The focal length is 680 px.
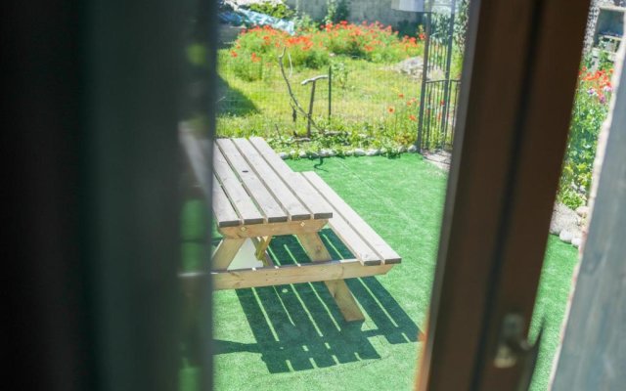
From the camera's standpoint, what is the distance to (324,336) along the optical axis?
336 cm

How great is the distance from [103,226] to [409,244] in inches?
155

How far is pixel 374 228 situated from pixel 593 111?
1.72 m

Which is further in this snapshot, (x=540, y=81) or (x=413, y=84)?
(x=413, y=84)

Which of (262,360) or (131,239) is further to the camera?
(262,360)

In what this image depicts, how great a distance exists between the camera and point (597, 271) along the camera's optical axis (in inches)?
44.2

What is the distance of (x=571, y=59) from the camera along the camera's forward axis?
2.25 feet

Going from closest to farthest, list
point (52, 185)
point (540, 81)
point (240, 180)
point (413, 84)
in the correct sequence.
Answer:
point (52, 185), point (540, 81), point (240, 180), point (413, 84)

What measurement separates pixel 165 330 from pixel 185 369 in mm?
39

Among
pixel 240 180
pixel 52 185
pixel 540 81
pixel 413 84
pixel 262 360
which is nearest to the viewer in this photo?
pixel 52 185

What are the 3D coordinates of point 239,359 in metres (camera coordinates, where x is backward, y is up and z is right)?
(-3.12, -0.76, -0.34)

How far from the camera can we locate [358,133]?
6820 mm

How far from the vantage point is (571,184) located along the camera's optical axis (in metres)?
4.93

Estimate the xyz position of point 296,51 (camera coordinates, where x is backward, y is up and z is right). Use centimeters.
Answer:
(-680, 145, -16)

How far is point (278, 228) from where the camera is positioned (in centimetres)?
342

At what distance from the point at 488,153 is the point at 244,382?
246cm

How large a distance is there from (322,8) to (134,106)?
863 millimetres

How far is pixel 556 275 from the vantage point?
3.94 m

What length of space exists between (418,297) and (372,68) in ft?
13.1

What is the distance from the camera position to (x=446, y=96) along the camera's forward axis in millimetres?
1860

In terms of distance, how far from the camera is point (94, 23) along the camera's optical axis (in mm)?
458

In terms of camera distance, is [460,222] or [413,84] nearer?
[460,222]

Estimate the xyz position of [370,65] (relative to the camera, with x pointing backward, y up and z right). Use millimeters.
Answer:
(-7113, 1371, 601)
